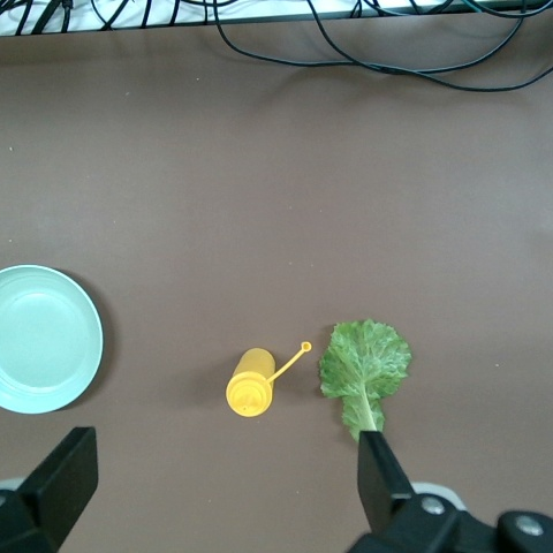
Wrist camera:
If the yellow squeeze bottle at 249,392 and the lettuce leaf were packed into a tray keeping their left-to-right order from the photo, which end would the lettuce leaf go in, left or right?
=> Right
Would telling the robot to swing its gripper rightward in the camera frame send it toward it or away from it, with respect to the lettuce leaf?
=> Toward it
